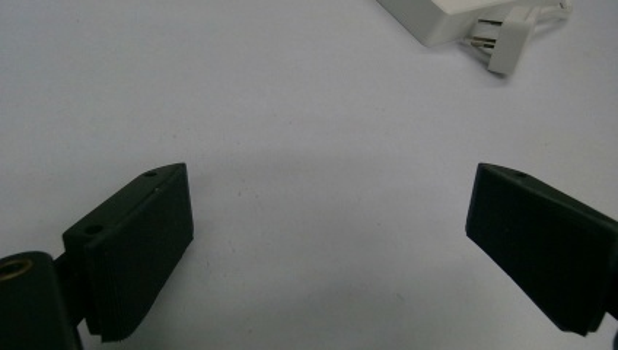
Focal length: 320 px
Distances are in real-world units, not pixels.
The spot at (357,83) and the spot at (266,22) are 6.1 cm apart.
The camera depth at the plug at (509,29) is 18.9 cm.
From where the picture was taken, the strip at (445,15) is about 18.9 cm away.
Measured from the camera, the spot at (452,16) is 19.2 cm away.
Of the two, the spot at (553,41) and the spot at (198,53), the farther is the spot at (553,41).
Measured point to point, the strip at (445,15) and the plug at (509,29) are 4.0 cm apart.
